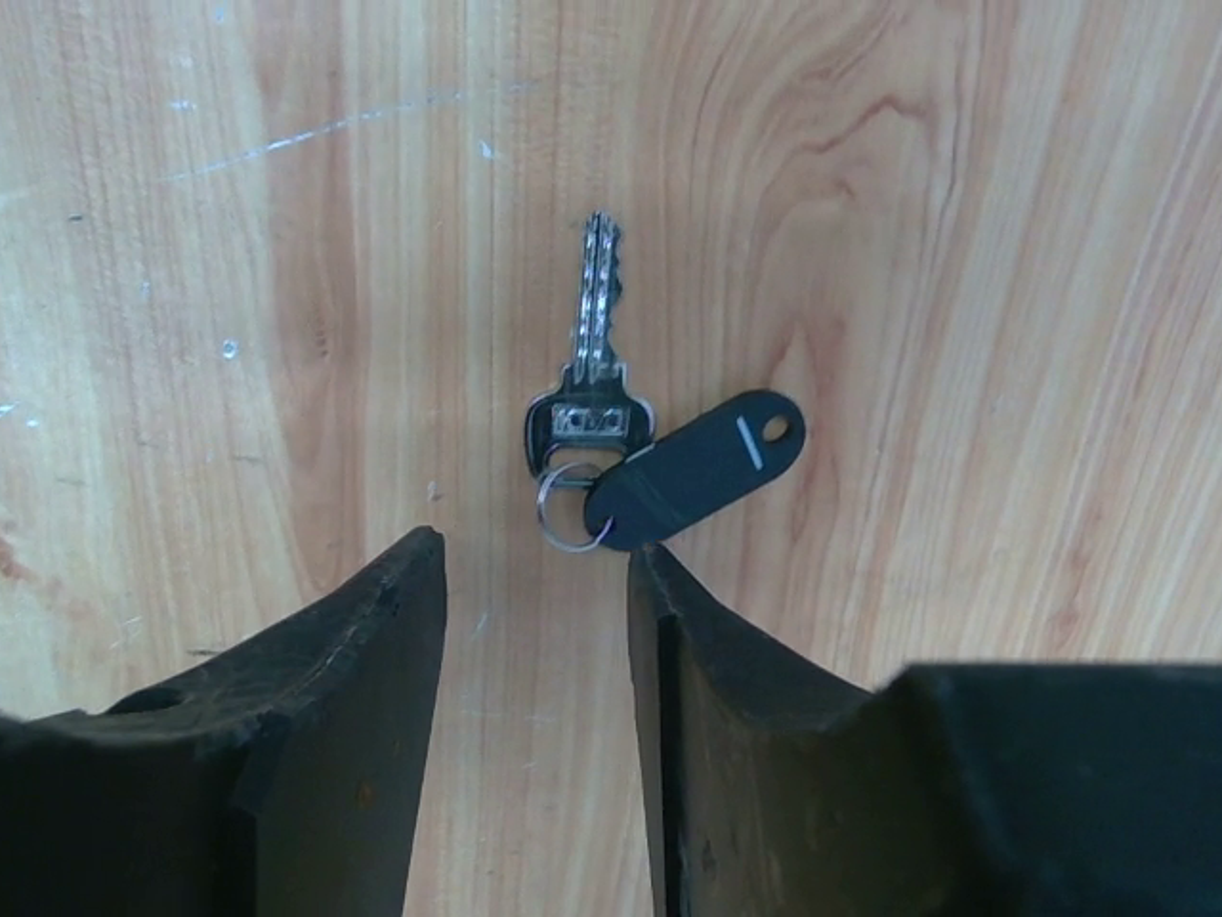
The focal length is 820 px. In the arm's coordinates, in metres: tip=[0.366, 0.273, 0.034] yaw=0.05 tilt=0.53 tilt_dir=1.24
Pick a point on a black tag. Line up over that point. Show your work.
Black tag: at (724, 457)
Where the gripper would land: (518, 510)
Gap right in the picture ≈ 0.041 m
Gap up in the picture ≈ 0.010 m
Picture right, in the arm's axes = (cos(yaw), sin(yaw)) = (cos(0.05), sin(0.05)) = (0.999, 0.050)
Picture up, in the arm's axes = (-sin(yaw), cos(yaw)) = (-0.050, 0.999)
Move = gap right · picture right + gap up · picture up = 0.041 · (0.999, 0.050) + 0.010 · (-0.050, 0.999) = (0.040, 0.012) m
Target = tip + move = (0.366, 0.273) + (0.040, 0.012) = (0.406, 0.285) m
Distance to move = √(0.040² + 0.012²) = 0.042 m
Lined up to begin with (within 0.02 m)? 0.042 ≥ 0.02, so no
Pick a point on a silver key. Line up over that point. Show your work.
Silver key: at (589, 415)
Where the gripper would land: (518, 510)
Gap right in the picture ≈ 0.014 m
Gap up in the picture ≈ 0.020 m
Picture right, in the arm's axes = (cos(yaw), sin(yaw)) = (cos(0.05), sin(0.05)) = (0.999, 0.050)
Picture up, in the arm's axes = (-sin(yaw), cos(yaw)) = (-0.050, 0.999)
Move = gap right · picture right + gap up · picture up = 0.014 · (0.999, 0.050) + 0.020 · (-0.050, 0.999) = (0.013, 0.021) m
Target = tip + move = (0.366, 0.273) + (0.013, 0.021) = (0.379, 0.294) m
Distance to move = √(0.013² + 0.021²) = 0.025 m
Lined up to begin with (within 0.02 m)? 0.025 ≥ 0.02, so no
